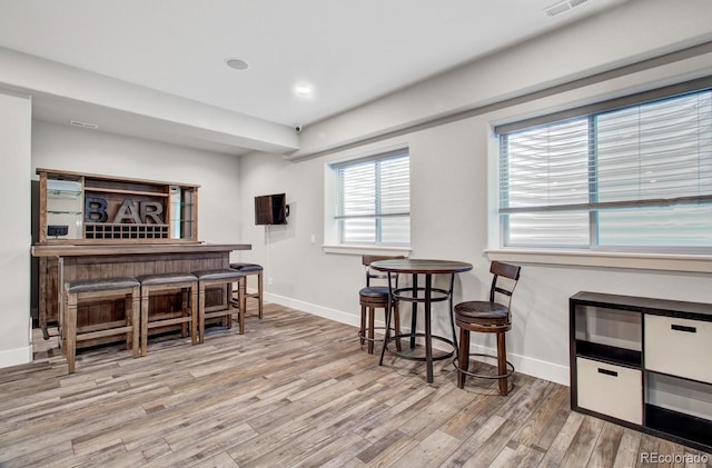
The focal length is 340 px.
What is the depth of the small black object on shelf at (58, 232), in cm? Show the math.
Opposite edges: (46, 231), (68, 231)
Actual size ≈ 27.9 cm
Size in pixels = 68 - 46 = 22 px
Distance = focal length × actual size / size in pixels = 340 × 27.9 / 22 = 431.2 cm
